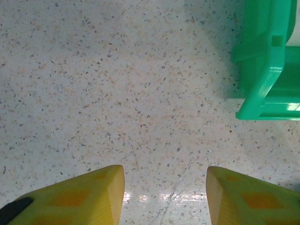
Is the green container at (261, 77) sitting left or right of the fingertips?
Right, that's it.
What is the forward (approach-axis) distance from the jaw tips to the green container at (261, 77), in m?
That'd be 0.06 meters.
